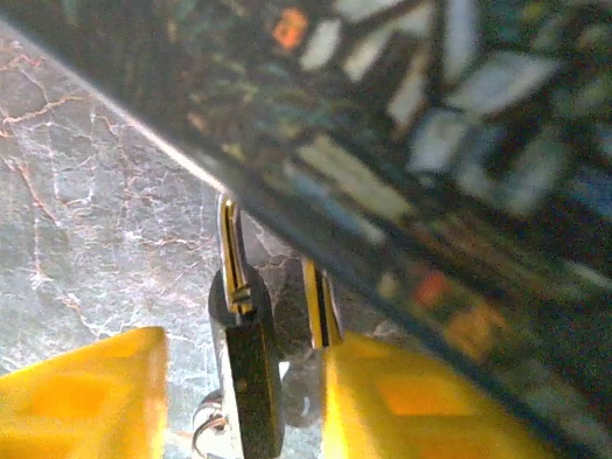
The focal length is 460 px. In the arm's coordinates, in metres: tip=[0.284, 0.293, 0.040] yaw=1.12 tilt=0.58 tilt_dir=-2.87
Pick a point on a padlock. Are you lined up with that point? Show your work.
Padlock: pixel (252, 381)
Spot straight below the gripper: (244, 350)
Offset right in the image ≈ 0.006 m
Offset up in the image ≈ -0.001 m
Image right, in the arm's axes = (cos(yaw), sin(yaw)) = (cos(1.12), sin(1.12)) = (0.436, 0.900)
Image up, in the arm's axes = (-sin(yaw), cos(yaw)) = (-0.900, 0.436)
Move = offset right × image right + offset up × image up = 0.006 × (0.436, 0.900) + (-0.001) × (-0.900, 0.436) = (0.004, 0.005) m
Target = tip + move = (0.284, 0.293) + (0.004, 0.005) = (0.288, 0.298) m
Distance to move = √(0.004² + 0.005²) = 0.006 m
Lined up (within 0.02 m)? 0.006 < 0.02, so yes
